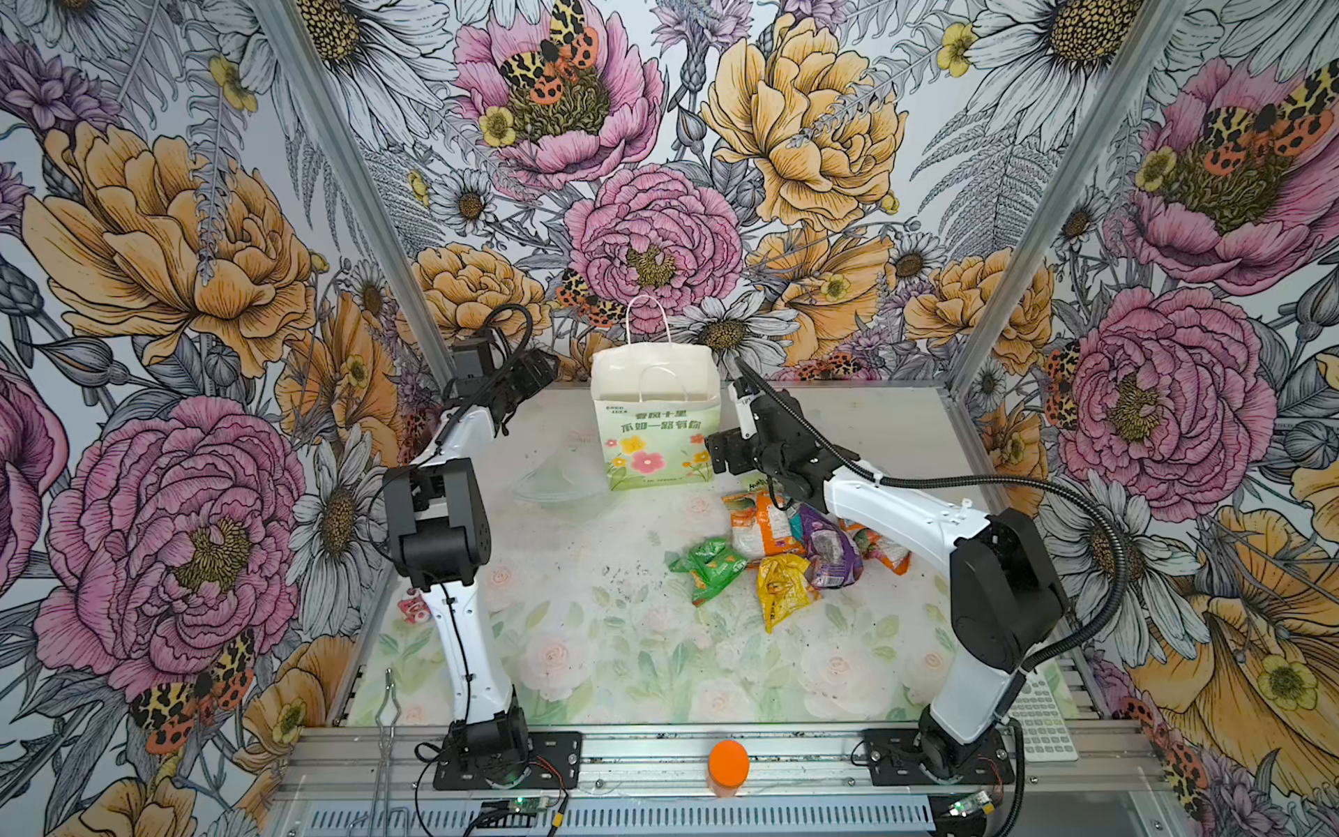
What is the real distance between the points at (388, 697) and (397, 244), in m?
0.780
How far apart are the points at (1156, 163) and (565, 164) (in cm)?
88.8
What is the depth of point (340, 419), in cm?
87.1
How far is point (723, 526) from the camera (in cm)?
99.6
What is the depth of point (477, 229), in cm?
98.2
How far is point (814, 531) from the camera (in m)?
0.914
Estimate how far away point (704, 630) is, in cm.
87.8
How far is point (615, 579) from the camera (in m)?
0.934
